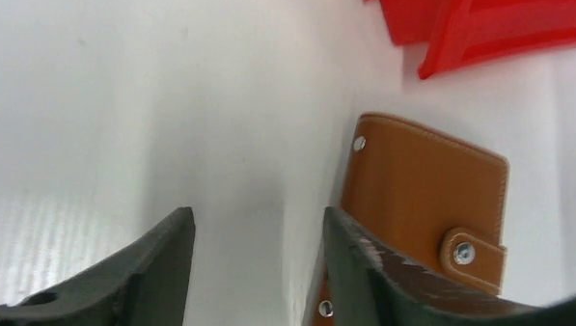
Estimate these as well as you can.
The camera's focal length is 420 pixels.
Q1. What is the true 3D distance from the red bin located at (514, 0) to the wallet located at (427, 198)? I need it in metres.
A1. 0.092 metres.

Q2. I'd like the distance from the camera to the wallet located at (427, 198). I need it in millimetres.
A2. 186 millimetres.

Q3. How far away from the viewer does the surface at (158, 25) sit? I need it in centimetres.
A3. 18.0 centimetres.

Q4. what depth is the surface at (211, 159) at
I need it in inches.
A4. 7.0 inches.

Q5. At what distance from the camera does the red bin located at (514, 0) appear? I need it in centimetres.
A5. 18.2 centimetres.

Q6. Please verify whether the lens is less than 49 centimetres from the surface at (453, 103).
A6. Yep.

